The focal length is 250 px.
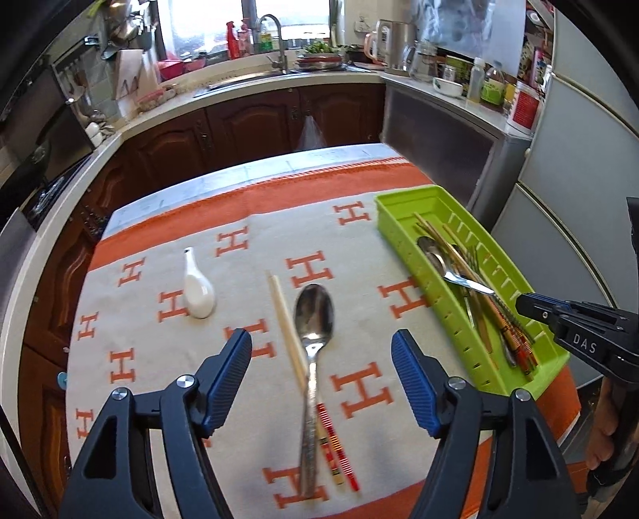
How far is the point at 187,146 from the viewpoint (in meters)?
0.766

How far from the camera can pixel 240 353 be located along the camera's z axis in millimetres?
102

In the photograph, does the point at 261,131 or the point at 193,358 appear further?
the point at 261,131

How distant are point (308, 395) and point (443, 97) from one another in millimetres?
862

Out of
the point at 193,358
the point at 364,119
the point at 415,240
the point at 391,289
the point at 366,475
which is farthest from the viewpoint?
the point at 364,119

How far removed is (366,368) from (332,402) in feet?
0.148

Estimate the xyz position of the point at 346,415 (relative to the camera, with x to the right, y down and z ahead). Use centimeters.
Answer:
(2.4, 12.8, 19.0)

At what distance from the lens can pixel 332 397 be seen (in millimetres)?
201

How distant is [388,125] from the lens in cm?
89.9

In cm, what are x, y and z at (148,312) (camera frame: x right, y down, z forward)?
(-21.6, 5.3, 25.6)

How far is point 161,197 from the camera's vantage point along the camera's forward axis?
1.379 feet

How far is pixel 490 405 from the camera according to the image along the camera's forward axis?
0.205ft

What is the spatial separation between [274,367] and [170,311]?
5.88 inches

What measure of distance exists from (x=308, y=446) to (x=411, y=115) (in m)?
0.990

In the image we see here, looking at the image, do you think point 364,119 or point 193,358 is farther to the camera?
point 364,119

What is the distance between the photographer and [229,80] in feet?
3.139

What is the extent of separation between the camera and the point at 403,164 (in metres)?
0.442
